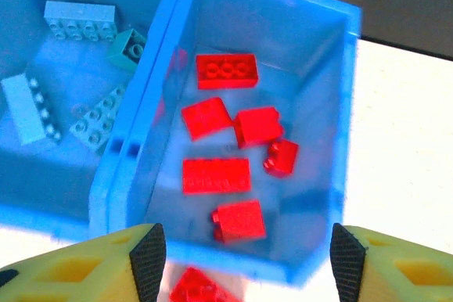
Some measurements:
Reading the photo left to right like a line of English text, do you come to the bin seen at (300, 33) after or before the photo's centre?
(a) after
(b) before
(a)
In normalised coordinates running from -1 at the left edge to +1 at the right edge, is the bin seen at (300, 33)'s horizontal coordinate negative or positive?
(a) negative
(b) positive
(b)
When the light blue brick seen at (76, 21) is dragged toward the photo's centre, which side of it trails, right or left?
(a) left
(b) right
(a)
Would telling the robot to swing its gripper leftward in the camera frame send it away from it or toward it, with respect to the light blue brick seen at (76, 21)?
(a) toward it
(b) away from it
(a)
